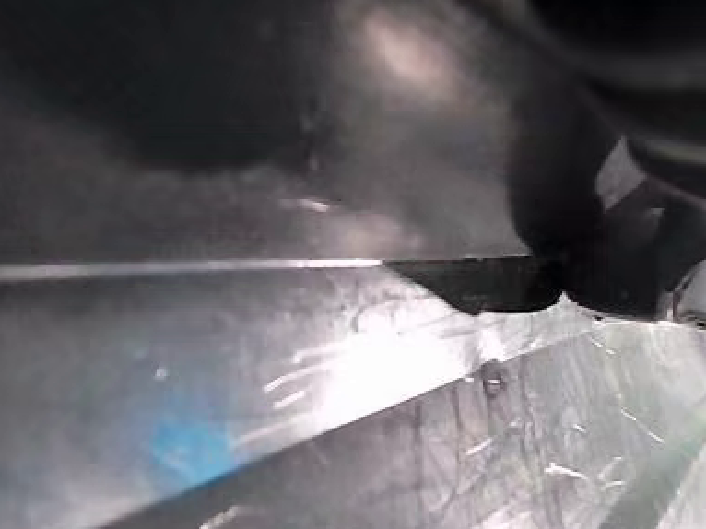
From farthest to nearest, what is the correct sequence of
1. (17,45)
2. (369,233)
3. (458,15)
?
(369,233), (458,15), (17,45)

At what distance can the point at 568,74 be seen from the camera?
9.6cm

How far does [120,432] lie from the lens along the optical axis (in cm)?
7.1

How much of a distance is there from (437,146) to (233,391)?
5.6 centimetres

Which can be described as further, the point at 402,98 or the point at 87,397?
the point at 402,98

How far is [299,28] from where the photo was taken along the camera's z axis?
8.3 centimetres

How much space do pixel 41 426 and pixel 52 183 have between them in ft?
0.092

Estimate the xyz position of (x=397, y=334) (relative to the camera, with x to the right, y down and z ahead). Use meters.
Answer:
(0.009, 0.015, 0.114)

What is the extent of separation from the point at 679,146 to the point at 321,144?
0.062m

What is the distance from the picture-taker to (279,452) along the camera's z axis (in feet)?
0.279

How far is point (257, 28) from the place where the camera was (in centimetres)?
7.8

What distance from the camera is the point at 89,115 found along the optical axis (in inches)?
2.61

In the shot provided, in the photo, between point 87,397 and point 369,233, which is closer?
point 87,397

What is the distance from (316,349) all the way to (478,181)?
4.8 centimetres

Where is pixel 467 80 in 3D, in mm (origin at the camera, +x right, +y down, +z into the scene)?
(18, -29, 91)

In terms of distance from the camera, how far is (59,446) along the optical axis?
67 mm

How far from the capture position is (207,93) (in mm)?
75

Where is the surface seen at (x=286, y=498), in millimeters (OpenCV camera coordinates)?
(-10, 36, 83)

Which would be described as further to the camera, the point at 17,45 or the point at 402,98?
the point at 402,98

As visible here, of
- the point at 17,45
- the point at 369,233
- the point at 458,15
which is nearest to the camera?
the point at 17,45

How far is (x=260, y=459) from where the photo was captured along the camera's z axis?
8.3cm

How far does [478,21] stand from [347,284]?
50 millimetres

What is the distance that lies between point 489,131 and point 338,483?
0.068 metres
